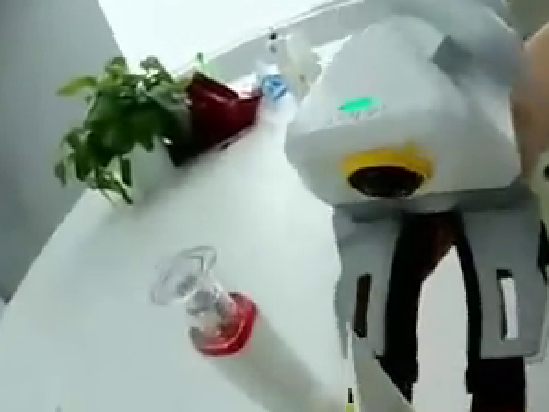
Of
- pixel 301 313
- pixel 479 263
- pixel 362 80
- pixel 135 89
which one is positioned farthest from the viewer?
pixel 135 89

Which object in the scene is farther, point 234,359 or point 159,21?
point 159,21

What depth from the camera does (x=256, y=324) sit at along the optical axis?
0.727 feet

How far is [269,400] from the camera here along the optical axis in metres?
0.230

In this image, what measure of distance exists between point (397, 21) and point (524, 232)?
0.090 meters

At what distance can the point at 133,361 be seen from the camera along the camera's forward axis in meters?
0.450

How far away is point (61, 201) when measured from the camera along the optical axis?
8.787 ft

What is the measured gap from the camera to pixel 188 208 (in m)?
0.748

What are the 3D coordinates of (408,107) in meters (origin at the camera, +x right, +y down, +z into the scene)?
(0.033, -0.027, 0.096)

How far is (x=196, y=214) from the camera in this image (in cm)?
70.8

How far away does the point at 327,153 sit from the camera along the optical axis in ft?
0.369

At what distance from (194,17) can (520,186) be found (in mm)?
2419

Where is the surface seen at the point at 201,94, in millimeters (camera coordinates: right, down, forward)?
(-197, -285, 970)

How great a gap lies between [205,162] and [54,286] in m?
0.478

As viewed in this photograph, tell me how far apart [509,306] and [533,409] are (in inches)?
5.77

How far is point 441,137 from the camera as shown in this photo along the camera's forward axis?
9.8cm

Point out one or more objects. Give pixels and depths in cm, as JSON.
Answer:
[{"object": "potted plant", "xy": [124, 124], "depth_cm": 82.1}]

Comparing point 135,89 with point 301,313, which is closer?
point 301,313
